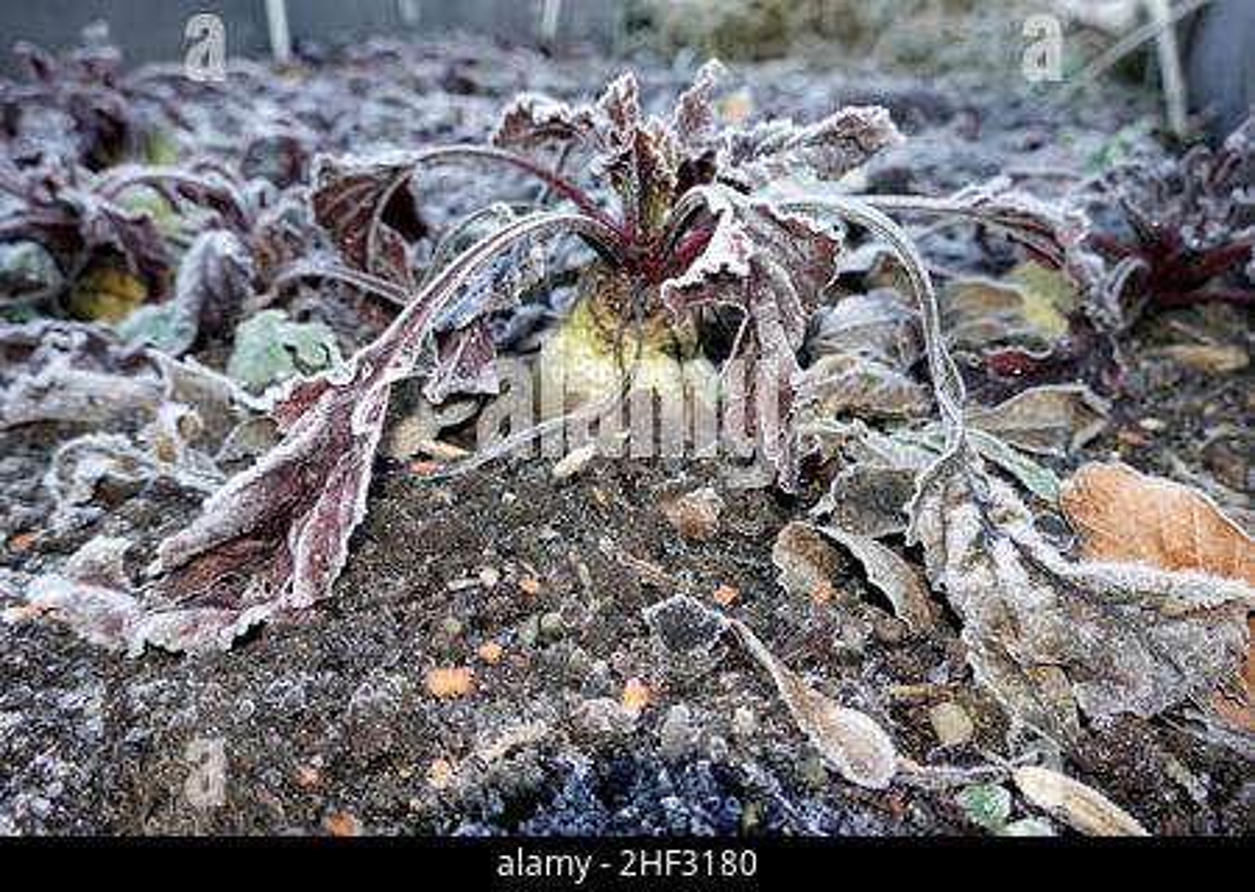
the purple-red leaf at pixel (765, 302) camera depth (centimetres): 63.2
the spot at pixel (818, 550) camera depth (centimetres): 65.9
the withered leaf at pixel (302, 483) camera depth (centimetres): 62.5
